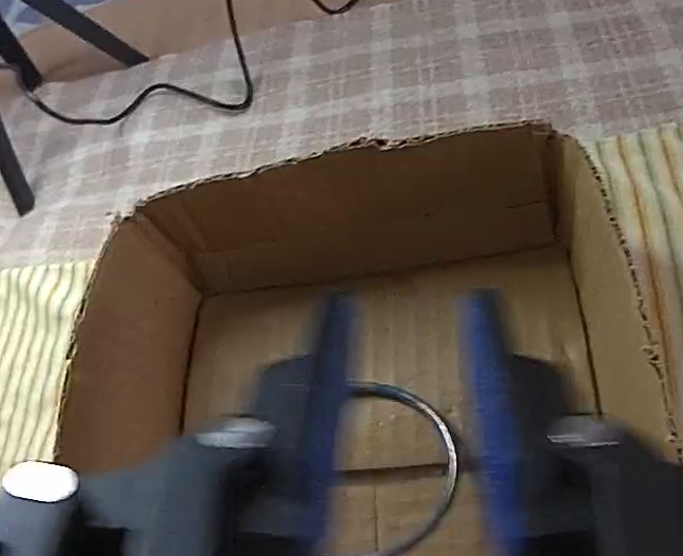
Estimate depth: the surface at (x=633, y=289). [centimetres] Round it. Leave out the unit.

15

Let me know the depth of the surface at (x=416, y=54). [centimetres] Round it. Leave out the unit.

32

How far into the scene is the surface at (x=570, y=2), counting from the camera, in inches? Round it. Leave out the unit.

12

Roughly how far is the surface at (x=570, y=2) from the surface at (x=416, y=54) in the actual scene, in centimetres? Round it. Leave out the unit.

9

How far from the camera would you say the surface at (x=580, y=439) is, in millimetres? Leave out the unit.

77

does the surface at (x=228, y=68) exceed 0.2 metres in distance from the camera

Yes

